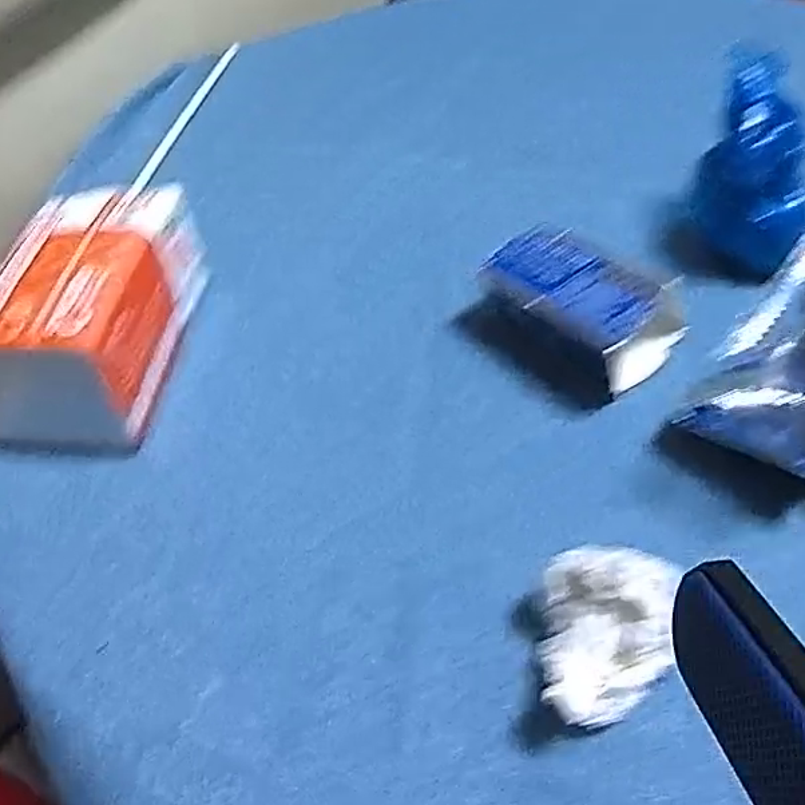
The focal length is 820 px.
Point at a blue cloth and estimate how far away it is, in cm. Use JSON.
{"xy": [389, 753], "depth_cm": 25.6}
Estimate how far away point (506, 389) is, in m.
0.376
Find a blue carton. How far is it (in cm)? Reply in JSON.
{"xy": [577, 305], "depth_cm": 35.5}
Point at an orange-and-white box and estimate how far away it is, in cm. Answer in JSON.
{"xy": [88, 325], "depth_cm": 34.8}
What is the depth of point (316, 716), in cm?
27.1
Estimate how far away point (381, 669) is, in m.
0.281
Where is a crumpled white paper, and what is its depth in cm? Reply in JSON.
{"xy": [597, 633], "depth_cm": 25.4}
